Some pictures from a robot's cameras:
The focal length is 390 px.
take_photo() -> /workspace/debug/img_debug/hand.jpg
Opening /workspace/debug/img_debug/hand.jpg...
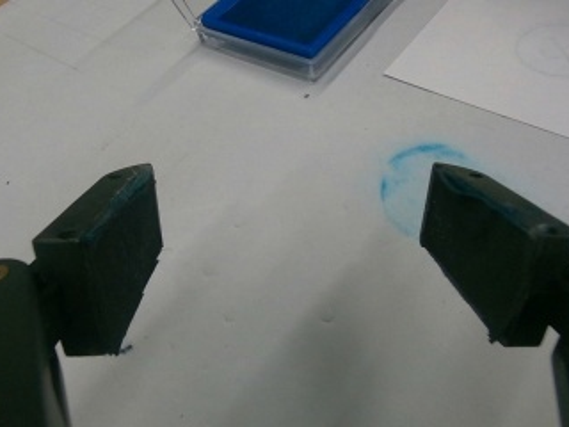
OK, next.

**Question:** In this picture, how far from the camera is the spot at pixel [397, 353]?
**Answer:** 127 mm

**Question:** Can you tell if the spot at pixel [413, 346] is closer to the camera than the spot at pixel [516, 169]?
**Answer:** yep

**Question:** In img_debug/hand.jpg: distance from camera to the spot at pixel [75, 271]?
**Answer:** 70 mm

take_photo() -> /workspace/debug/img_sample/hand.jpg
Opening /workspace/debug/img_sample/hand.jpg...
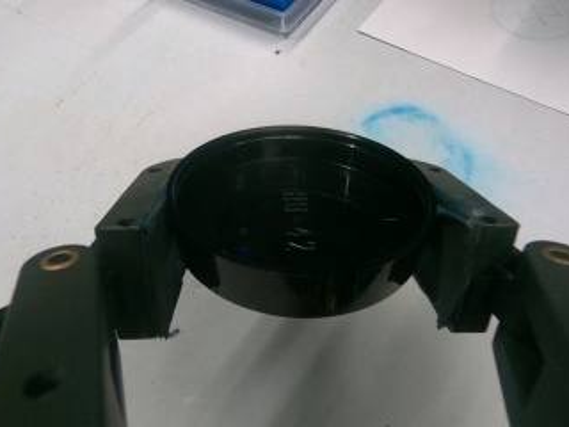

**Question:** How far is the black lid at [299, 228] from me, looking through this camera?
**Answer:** 98 mm

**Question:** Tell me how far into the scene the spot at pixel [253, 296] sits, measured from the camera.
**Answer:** 73 mm

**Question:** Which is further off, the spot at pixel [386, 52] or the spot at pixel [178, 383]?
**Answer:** the spot at pixel [386, 52]

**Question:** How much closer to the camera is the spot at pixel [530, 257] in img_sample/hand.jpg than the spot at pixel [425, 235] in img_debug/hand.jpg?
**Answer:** 36 mm

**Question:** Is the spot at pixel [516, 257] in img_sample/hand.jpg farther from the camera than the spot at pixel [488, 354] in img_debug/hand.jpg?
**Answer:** nope

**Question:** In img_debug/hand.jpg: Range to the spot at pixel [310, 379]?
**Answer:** 127 mm

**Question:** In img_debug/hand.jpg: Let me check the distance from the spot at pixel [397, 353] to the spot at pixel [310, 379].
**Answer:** 30 mm

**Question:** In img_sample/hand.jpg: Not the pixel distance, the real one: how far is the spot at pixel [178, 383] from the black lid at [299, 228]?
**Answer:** 69 mm

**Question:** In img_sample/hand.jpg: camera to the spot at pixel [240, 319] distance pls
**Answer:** 132 mm

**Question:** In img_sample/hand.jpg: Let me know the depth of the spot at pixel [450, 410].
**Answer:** 115 mm

